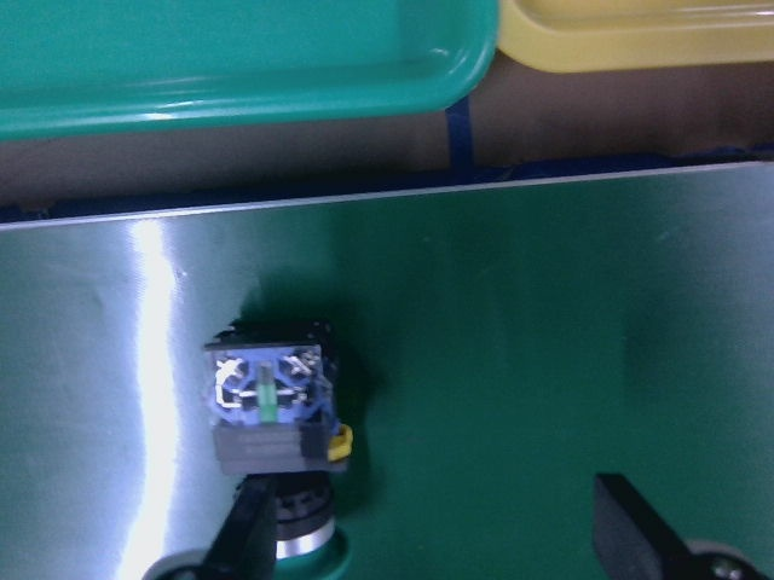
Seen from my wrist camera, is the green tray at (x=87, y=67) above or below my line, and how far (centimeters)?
up: 13.9 centimetres
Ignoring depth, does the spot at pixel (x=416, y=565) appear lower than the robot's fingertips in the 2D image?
yes
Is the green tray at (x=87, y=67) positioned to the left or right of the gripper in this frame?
left
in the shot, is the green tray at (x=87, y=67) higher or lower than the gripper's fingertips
higher
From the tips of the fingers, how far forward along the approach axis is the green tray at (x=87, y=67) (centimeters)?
7.8 centimetres
